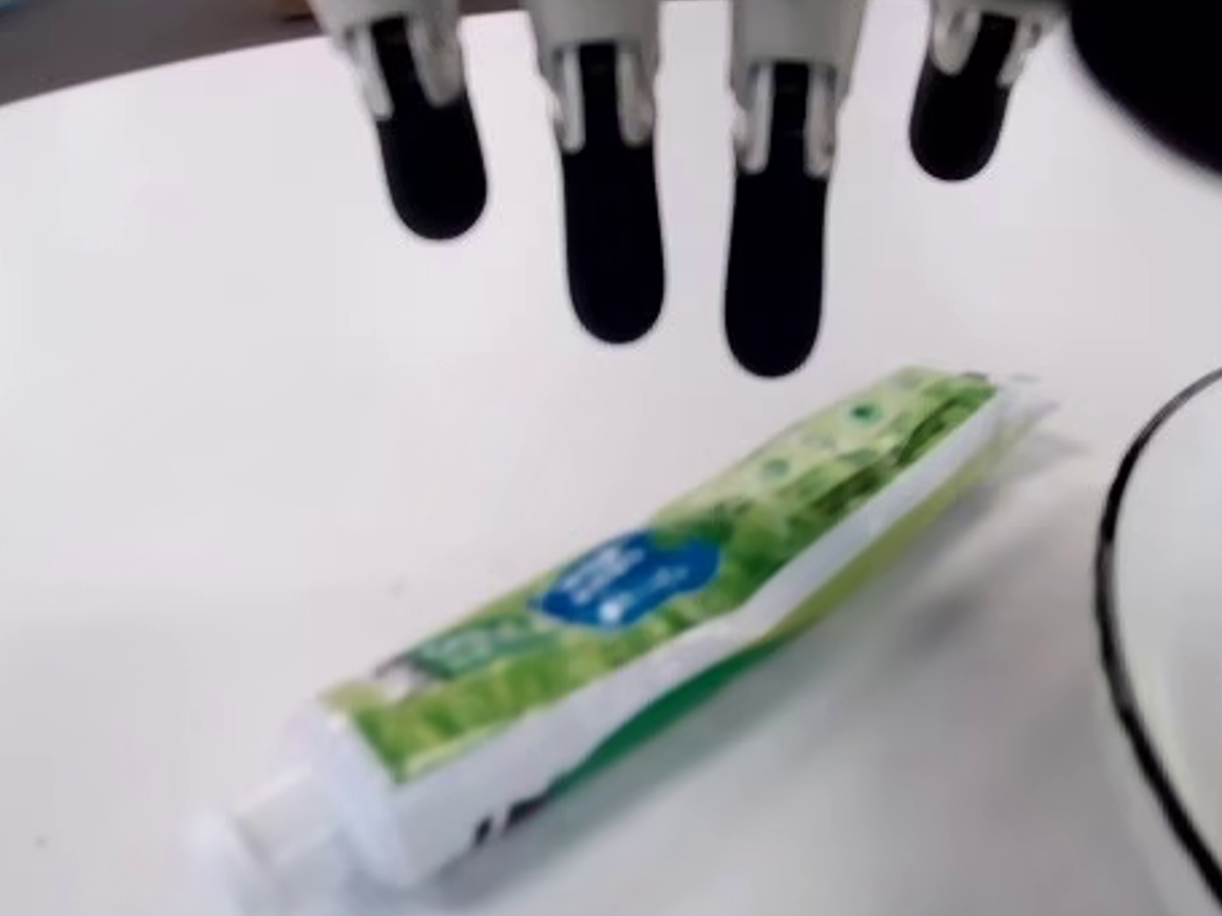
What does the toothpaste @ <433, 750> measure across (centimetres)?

Approximately 2.6 cm

